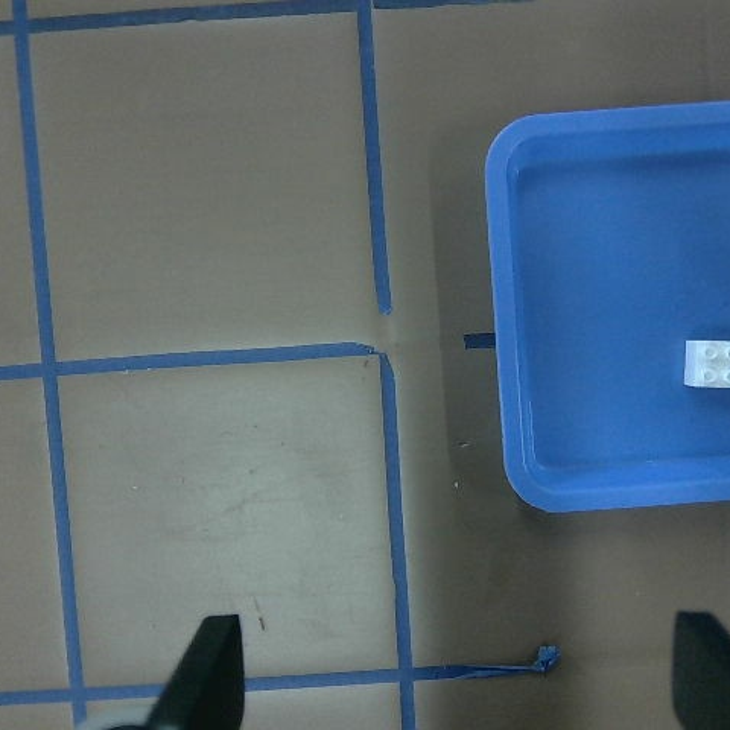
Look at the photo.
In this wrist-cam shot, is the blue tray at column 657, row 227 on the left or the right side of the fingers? right
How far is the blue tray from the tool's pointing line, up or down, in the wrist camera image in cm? 12.0 up
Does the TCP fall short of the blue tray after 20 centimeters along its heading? yes
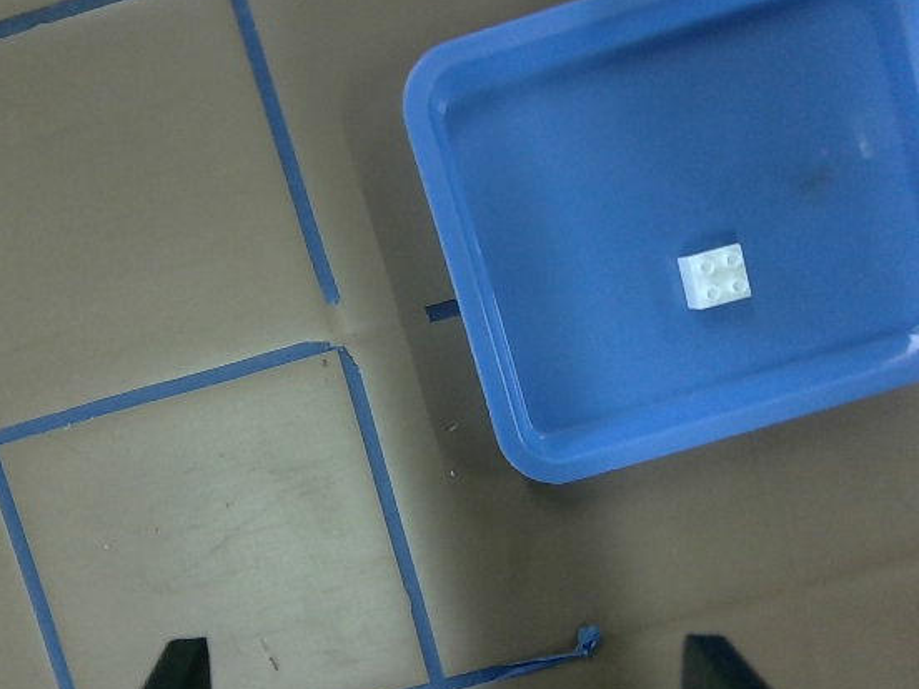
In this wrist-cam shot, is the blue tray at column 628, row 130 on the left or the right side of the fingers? right
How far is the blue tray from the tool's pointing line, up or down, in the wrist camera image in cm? 17.0 up
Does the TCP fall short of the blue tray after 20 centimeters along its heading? yes
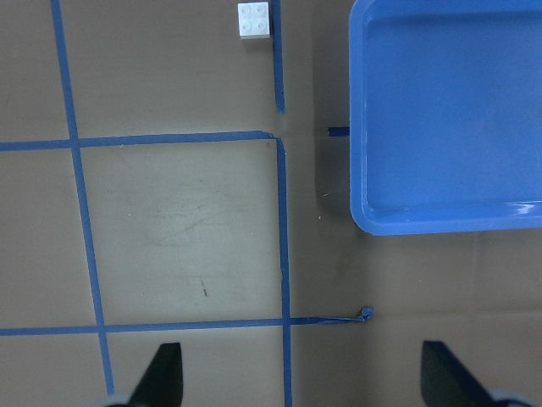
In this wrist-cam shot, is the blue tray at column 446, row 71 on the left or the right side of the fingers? right
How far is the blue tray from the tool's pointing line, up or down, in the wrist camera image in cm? 17.7 up
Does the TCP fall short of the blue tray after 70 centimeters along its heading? no
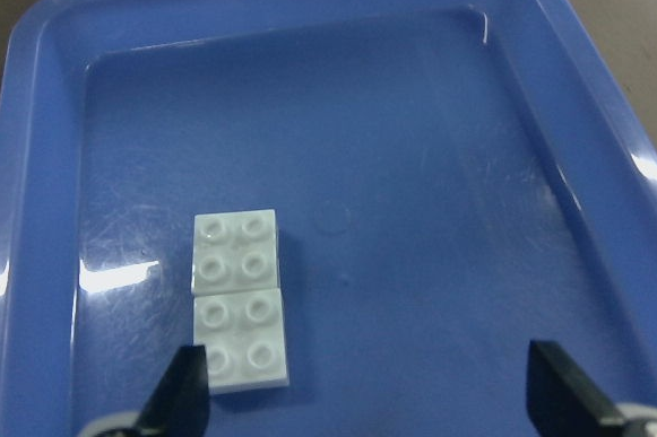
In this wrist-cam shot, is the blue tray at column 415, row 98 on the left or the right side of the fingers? right
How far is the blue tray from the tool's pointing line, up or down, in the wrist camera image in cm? 8.3 up
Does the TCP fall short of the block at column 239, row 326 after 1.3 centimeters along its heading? yes
